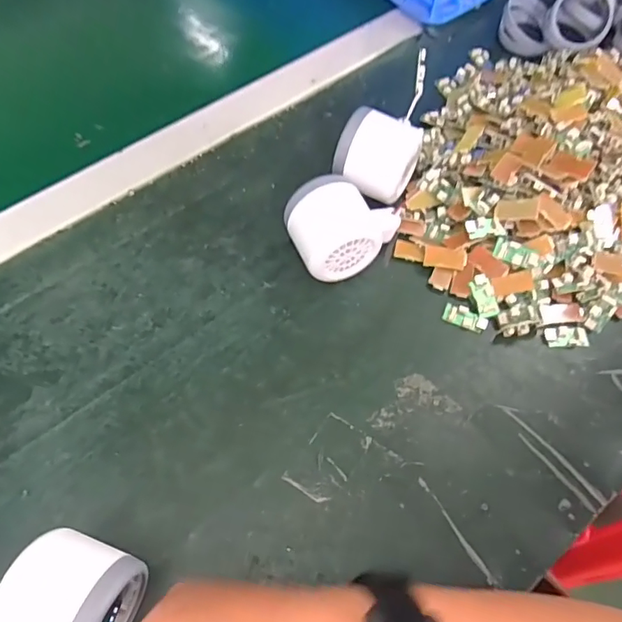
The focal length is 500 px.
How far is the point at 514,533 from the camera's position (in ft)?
0.977

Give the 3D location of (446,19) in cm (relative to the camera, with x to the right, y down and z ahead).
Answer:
(13.4, -28.6, 53.6)

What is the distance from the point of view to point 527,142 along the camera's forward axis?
410 mm

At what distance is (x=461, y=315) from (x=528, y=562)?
173 millimetres

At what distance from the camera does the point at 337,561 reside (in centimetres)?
28.7

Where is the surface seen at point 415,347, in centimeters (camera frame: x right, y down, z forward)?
(7.5, 2.7, 36.3)

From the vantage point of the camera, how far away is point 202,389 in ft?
1.120

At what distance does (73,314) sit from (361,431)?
22.3 centimetres

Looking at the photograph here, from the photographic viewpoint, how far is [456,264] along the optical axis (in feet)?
1.288

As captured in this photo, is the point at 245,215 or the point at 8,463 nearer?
the point at 8,463

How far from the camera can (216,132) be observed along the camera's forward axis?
46.0 cm

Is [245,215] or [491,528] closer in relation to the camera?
[491,528]

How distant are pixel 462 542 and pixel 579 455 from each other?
0.102 meters

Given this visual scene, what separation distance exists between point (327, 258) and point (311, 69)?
238 millimetres

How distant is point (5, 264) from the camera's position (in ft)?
1.268

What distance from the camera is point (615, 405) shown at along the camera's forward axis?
0.343 m

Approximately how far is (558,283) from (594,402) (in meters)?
0.092

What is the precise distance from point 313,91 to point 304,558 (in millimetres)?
408

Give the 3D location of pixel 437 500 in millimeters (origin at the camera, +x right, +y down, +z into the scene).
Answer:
(80, 120, 307)

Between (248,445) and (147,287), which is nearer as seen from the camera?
(248,445)

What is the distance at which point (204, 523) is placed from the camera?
0.970 ft

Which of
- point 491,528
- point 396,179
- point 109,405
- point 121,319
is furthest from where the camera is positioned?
point 396,179

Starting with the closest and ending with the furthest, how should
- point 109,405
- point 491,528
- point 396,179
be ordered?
point 491,528
point 109,405
point 396,179
